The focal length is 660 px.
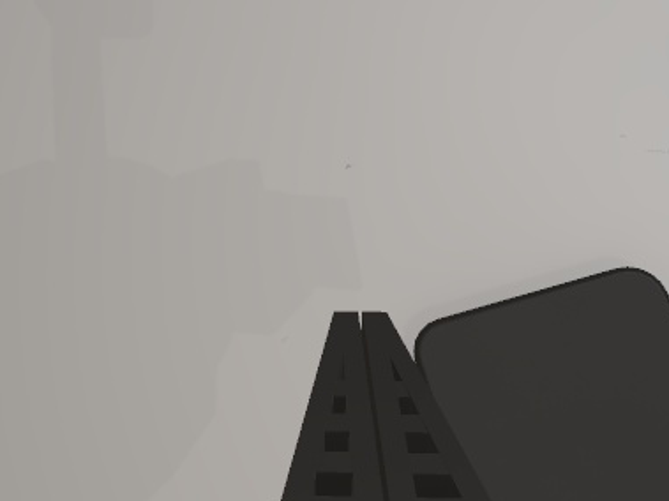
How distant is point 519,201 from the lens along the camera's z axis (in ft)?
0.666

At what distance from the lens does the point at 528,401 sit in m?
0.184

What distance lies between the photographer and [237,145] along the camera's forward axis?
8.64 inches

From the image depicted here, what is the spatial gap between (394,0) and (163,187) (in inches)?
3.96

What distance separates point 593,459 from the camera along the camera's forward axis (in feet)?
0.587

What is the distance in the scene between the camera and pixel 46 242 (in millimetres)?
222

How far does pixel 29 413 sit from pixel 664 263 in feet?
0.652

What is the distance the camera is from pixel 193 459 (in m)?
0.200

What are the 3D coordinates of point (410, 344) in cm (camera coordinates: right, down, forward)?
(2.2, 2.8, 19.9)

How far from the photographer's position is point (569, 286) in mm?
189

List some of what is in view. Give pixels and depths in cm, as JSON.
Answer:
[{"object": "phone", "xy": [613, 468], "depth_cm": 17.8}]

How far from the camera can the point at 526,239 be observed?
0.658 feet

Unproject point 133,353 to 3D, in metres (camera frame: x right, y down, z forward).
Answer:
(-0.065, 0.033, 0.210)
